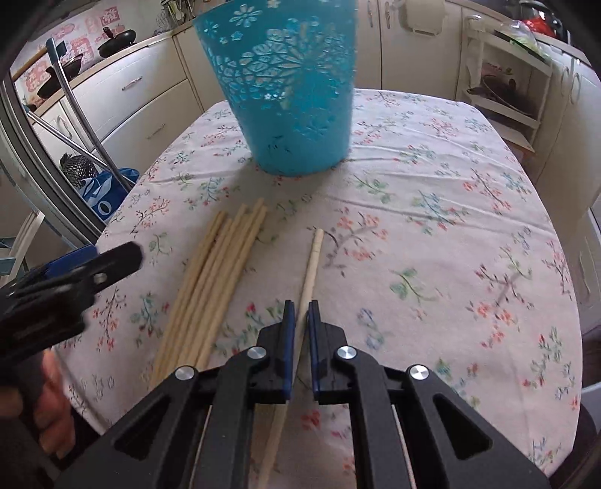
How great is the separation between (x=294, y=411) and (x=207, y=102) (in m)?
1.621

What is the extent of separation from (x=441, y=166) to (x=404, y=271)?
0.131 m

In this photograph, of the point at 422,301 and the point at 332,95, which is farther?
the point at 332,95

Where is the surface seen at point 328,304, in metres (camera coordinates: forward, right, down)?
(0.131, 0.015, 0.030)

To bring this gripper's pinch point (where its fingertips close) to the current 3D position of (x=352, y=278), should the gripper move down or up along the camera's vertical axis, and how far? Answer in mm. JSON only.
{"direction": "up", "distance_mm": 20}

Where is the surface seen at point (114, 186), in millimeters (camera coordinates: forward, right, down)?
(488, -547, -191)

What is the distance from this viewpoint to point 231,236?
16.8 centimetres

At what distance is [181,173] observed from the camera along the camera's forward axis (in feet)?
0.784

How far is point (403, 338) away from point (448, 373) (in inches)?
1.38

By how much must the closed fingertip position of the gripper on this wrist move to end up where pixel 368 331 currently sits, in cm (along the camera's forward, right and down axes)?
(-1.1, 3.5, 0.7)

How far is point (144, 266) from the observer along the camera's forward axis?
0.168 meters

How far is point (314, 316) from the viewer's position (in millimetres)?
107

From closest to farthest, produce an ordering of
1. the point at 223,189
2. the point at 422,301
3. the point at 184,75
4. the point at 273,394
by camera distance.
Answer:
1. the point at 273,394
2. the point at 422,301
3. the point at 223,189
4. the point at 184,75

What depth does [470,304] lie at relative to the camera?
11.3 centimetres

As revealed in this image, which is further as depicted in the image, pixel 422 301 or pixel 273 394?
pixel 422 301

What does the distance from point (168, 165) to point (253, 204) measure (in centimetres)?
17.3

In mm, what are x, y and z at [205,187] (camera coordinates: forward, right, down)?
(215, -98, -65)

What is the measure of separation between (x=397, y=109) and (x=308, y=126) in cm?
19.5

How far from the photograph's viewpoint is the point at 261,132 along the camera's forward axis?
0.543 ft

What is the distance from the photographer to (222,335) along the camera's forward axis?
0.129 meters

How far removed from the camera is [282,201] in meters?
0.186

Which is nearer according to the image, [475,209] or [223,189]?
[475,209]

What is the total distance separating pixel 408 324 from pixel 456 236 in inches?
3.08

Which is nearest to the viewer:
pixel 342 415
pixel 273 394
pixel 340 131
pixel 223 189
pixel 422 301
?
pixel 273 394

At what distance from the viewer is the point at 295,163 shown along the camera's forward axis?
0.189 metres

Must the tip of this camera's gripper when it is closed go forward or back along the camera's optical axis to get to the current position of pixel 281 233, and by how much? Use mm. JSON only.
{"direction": "forward", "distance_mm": 38}

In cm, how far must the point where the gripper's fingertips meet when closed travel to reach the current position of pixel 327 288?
2.2
